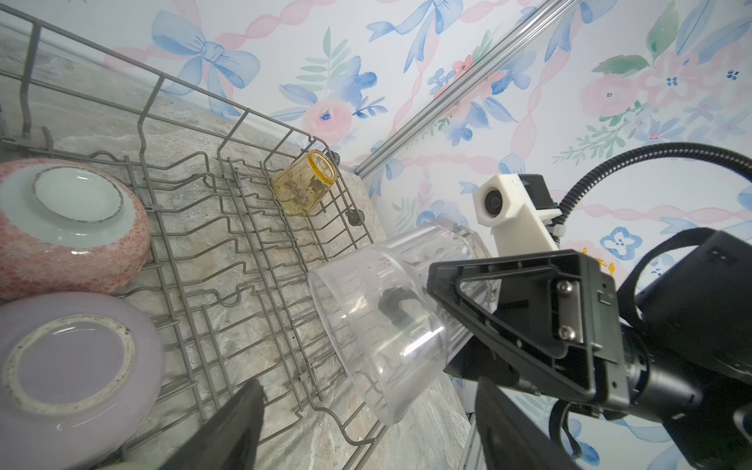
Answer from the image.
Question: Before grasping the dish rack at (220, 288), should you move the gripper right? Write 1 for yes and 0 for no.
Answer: 0

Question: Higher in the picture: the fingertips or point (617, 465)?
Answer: The fingertips

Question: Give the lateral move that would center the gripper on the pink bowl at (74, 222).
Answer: Left: 0.209 metres

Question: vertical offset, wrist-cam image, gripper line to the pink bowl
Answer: Up: 0.015 metres

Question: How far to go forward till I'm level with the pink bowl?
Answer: About 0.115 metres

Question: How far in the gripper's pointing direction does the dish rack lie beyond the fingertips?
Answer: About 0.200 metres

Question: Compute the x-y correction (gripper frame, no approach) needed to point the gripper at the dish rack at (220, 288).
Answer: Left: 0.176 metres, then down: 0.101 metres

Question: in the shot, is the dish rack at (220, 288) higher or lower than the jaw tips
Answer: Higher

